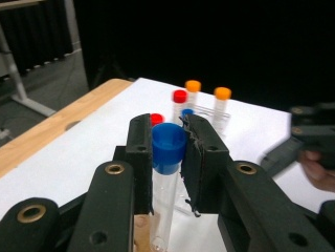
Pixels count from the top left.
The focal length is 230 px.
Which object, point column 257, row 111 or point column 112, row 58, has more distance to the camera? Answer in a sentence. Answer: My answer is point column 112, row 58.
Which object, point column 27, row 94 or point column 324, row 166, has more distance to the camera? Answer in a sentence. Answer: My answer is point column 27, row 94.
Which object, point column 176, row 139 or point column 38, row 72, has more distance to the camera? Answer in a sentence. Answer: My answer is point column 38, row 72.
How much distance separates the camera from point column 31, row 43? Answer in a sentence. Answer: It's about 2.04m away.
